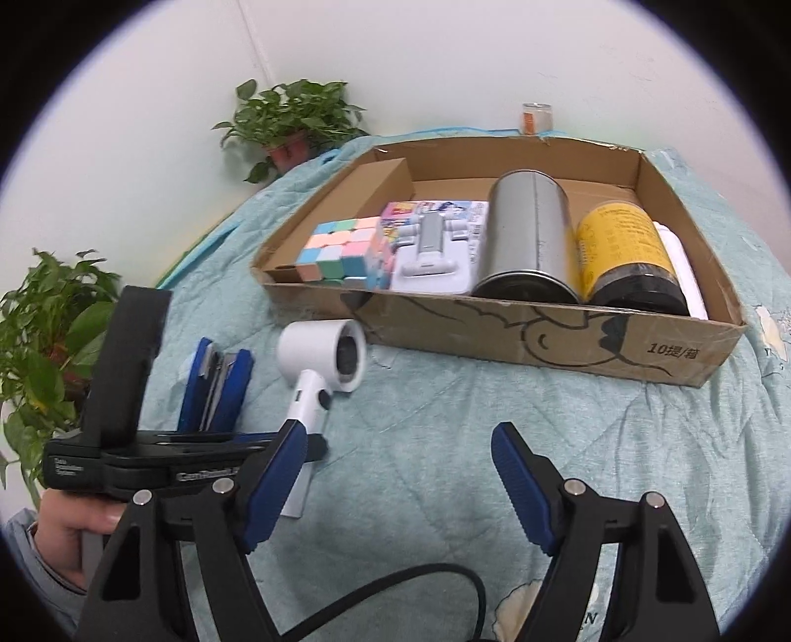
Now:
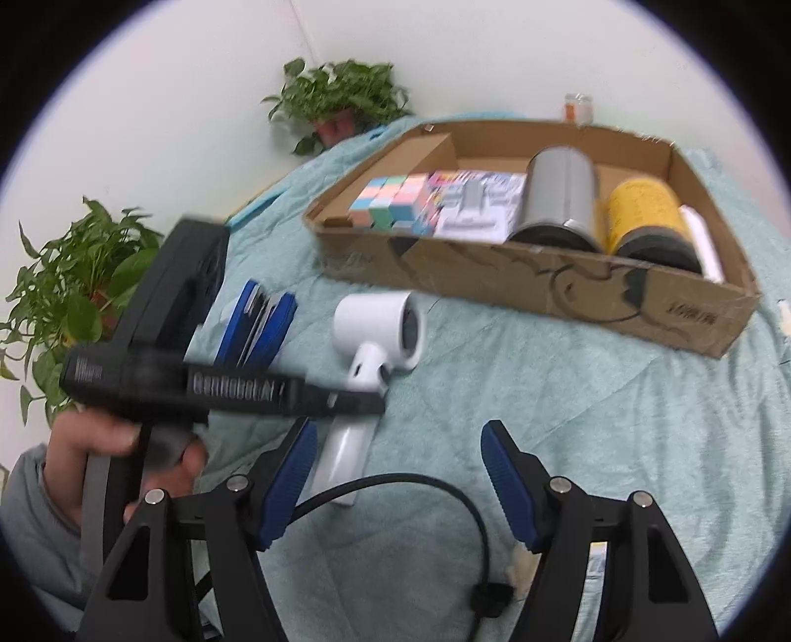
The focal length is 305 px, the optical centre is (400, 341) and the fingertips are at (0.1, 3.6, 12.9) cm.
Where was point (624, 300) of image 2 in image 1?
[602, 346]
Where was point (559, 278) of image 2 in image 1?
[531, 329]
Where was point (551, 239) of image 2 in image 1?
[523, 288]
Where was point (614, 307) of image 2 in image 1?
[591, 353]
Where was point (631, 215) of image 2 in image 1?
[608, 250]
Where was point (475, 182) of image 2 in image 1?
[433, 214]
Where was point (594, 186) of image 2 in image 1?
[563, 212]
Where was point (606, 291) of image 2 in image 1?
[582, 338]
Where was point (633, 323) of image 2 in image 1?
[610, 365]
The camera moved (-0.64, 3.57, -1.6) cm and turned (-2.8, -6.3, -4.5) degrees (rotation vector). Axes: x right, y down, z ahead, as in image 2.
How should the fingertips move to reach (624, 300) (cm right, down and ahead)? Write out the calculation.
Match in image 1: (602, 346)
Lens distortion: too large to triangulate
Depth ≈ 17.3 cm
Right of the camera ≈ 16.1 cm
Down from the camera ≈ -2.9 cm
Offset = (right, down, depth) - fingertips = (16.1, -2.9, 17.3) - (0.1, 3.6, 12.9) = (16.0, -6.5, 4.4) cm
Would the fingertips close on that exact spot? no
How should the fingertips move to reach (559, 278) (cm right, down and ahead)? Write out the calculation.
Match in image 1: (531, 329)
Lens distortion: too large to triangulate
Depth ≈ 19.2 cm
Right of the camera ≈ 11.3 cm
Down from the camera ≈ -4.5 cm
Offset = (right, down, depth) - fingertips = (11.3, -4.5, 19.2) - (0.1, 3.6, 12.9) = (11.2, -8.1, 6.3) cm
Would the fingertips close on that exact spot? no
